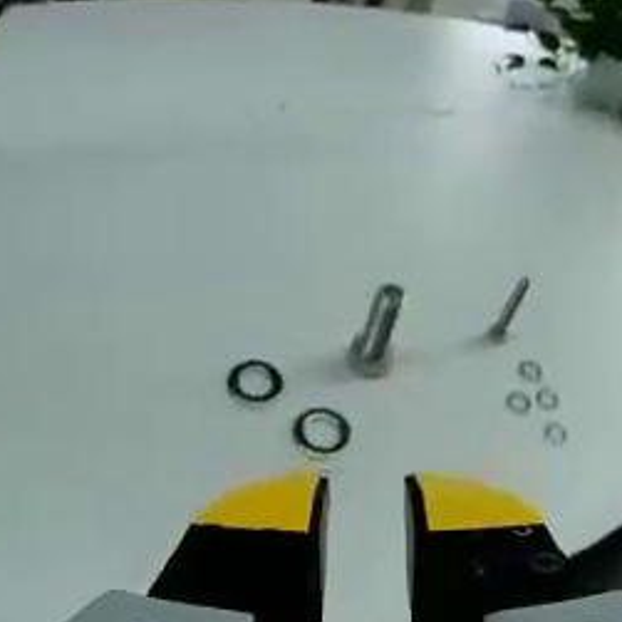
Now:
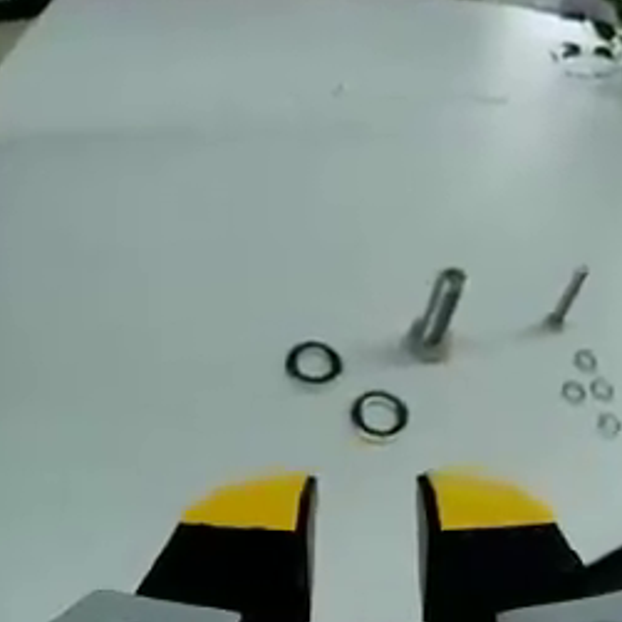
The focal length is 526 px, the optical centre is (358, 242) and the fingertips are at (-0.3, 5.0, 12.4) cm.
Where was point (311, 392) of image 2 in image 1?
[252, 410]
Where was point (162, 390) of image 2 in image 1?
[108, 410]
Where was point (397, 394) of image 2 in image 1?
[339, 411]
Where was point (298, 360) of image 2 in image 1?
[240, 379]
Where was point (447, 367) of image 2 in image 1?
[389, 382]
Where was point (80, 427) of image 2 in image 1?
[31, 448]
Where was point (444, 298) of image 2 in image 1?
[383, 313]
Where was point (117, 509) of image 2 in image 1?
[74, 528]
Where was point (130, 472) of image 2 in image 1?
[82, 492]
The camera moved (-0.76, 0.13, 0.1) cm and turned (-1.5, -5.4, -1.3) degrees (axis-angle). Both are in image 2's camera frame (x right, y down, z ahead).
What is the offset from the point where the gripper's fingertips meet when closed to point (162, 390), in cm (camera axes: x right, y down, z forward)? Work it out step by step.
In image 1: (108, 410)
Lens distortion: too large to triangulate
Depth ≈ 29.7 cm
Right of the camera ≈ -12.0 cm
Down from the camera ≈ 9.1 cm
From the fingertips = (right, down, depth) - fingertips = (-12.0, 9.1, 29.7) - (-0.3, 5.0, 12.4) = (-11.7, 4.1, 17.3) cm
Would closing now pinch that exact spot? no
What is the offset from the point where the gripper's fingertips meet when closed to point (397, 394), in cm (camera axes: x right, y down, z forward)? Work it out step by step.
In image 1: (339, 411)
Lens distortion: too large to triangulate
Depth ≈ 32.3 cm
Right of the camera ≈ 2.5 cm
Down from the camera ≈ 9.7 cm
From the fingertips = (right, down, depth) - fingertips = (2.5, 9.7, 32.3) - (-0.3, 5.0, 12.4) = (2.8, 4.7, 19.9) cm
Would closing now pinch that exact spot? no
